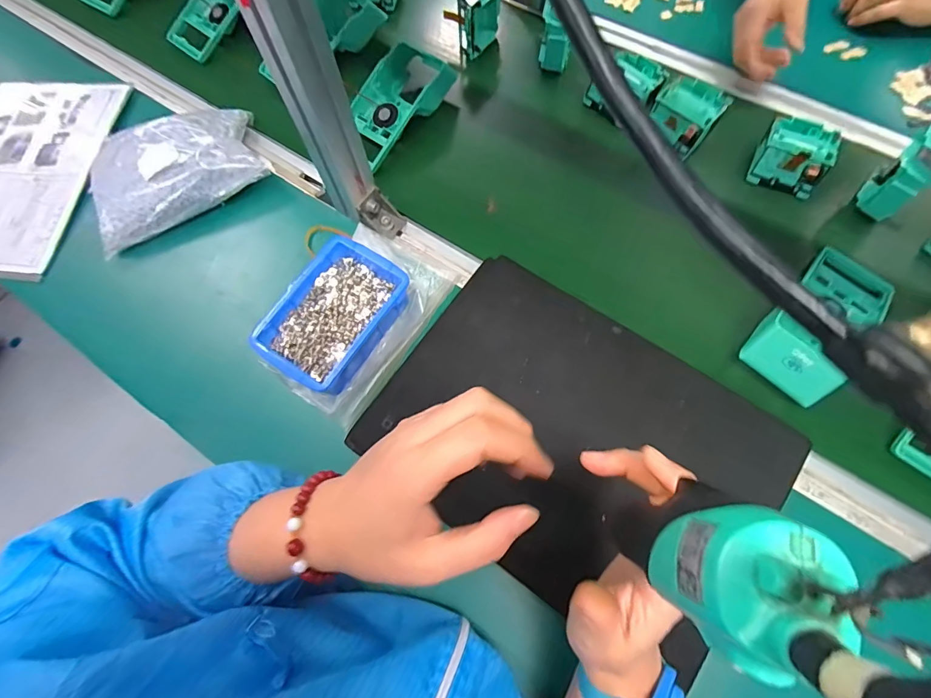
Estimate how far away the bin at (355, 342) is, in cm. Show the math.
Edges: (377, 253), (285, 376)
Physical span ≈ 16.1 cm
Span in pixels = √((377 - 285)² + (376 - 253)²) = 154 px
Focal length ≈ 430 px
Depth = focal length · physical span / span in pixels = 430 · 16.1 / 154 = 45.0 cm
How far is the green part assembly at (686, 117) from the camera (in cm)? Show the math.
Edges: (727, 94), (680, 156)
Physical span ≈ 10.0 cm
Span in pixels = √((727 - 680)² + (156 - 94)²) = 78 px
Depth = focal length · physical span / span in pixels = 430 · 10.0 / 78 = 55.1 cm
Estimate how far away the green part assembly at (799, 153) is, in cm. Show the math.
Edges: (809, 121), (781, 191)
Physical span ≈ 9.1 cm
Span in pixels = √((809 - 781)² + (191 - 121)²) = 75 px
Depth = focal length · physical span / span in pixels = 430 · 9.1 / 75 = 52.2 cm
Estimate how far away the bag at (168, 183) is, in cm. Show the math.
Edges: (90, 194), (252, 118)
Physical span ≈ 22.0 cm
Span in pixels = √((252 - 90)² + (194 - 118)²) = 179 px
Depth = focal length · physical span / span in pixels = 430 · 22.0 / 179 = 52.8 cm
